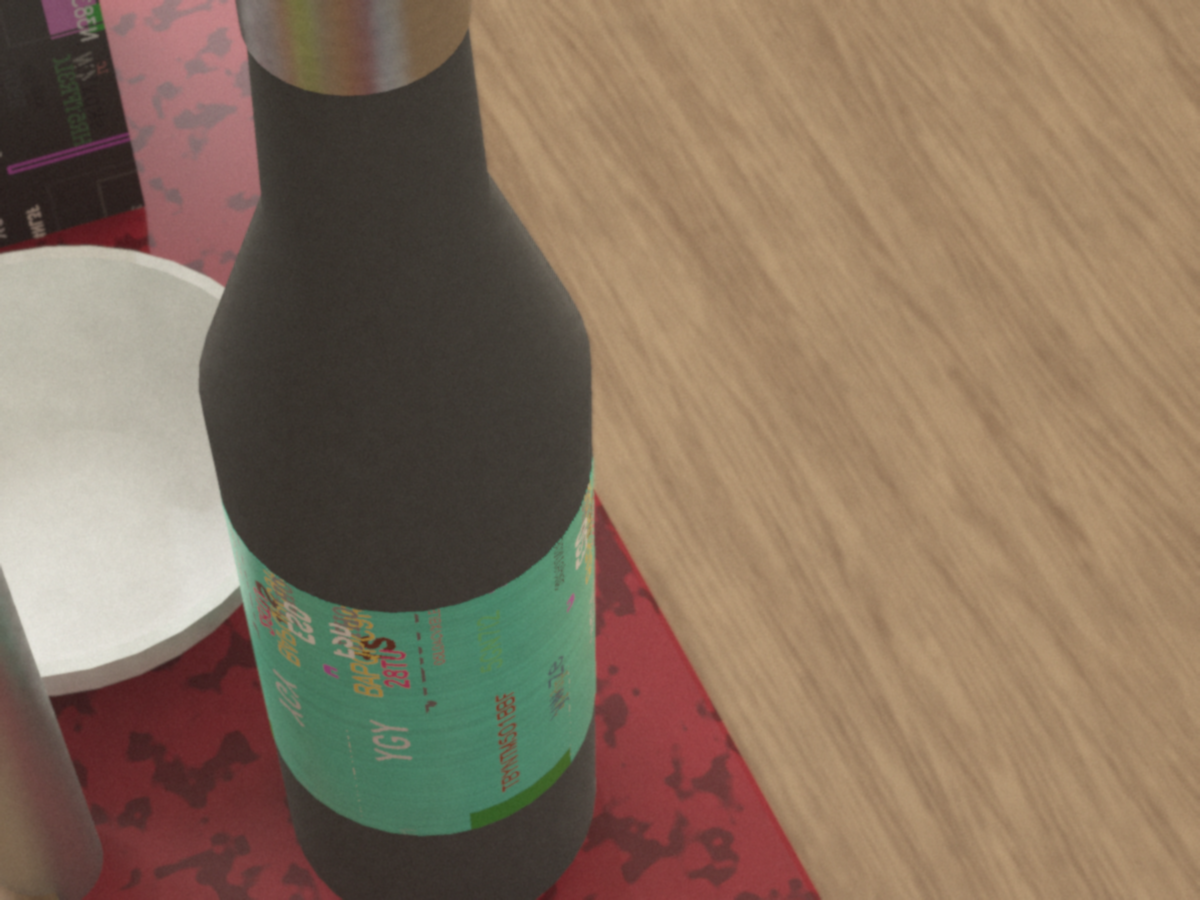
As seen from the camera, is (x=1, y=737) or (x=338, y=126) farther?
(x=1, y=737)

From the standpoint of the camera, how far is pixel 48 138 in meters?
0.563

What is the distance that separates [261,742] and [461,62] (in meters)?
0.216

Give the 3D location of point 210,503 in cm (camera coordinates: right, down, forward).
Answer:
(-8.1, 1.1, 53.8)

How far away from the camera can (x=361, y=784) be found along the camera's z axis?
44.3 cm

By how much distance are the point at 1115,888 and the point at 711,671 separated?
27.7 centimetres

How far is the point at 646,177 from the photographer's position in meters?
1.832

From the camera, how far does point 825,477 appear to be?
1683 millimetres

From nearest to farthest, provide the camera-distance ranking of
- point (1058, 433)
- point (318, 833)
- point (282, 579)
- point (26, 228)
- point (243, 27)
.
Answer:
point (243, 27) < point (282, 579) < point (318, 833) < point (26, 228) < point (1058, 433)

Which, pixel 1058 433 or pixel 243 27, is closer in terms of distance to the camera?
pixel 243 27

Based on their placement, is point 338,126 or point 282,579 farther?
point 282,579

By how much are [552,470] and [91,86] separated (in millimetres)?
216

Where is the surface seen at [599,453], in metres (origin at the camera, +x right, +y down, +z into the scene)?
(0.000, 0.002, 1.694)

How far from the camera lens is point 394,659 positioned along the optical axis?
15.95 inches

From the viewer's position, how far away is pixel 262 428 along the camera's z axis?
373 mm

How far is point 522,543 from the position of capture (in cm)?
39.1

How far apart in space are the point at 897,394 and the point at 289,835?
4.114ft

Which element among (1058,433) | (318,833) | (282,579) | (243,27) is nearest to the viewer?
(243,27)

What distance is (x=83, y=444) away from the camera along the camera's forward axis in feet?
1.799

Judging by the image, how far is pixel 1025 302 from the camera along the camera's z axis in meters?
1.766

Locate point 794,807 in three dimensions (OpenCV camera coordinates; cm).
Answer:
(11.7, 21.5, 154.4)

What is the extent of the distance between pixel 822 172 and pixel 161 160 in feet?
4.162
